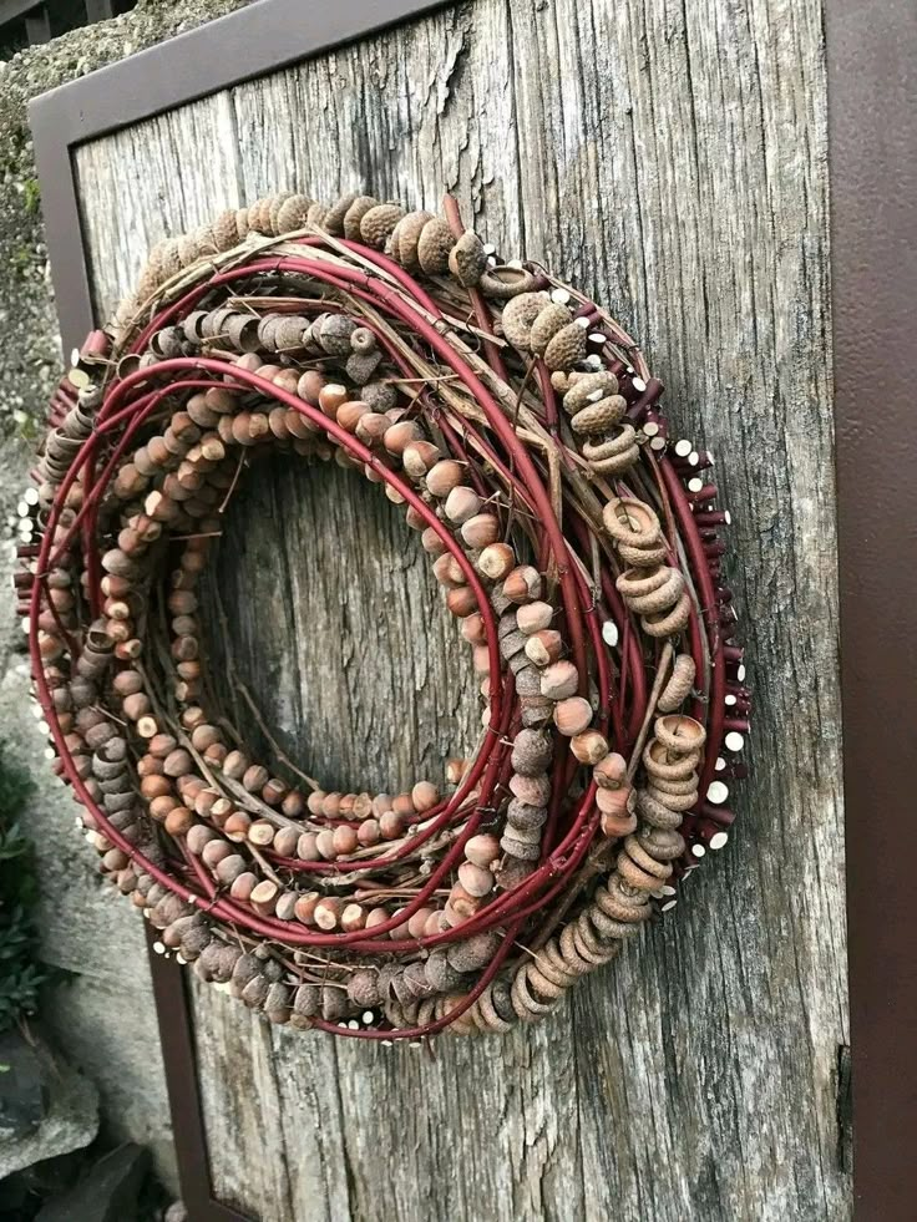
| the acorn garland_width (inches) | 15.0 |
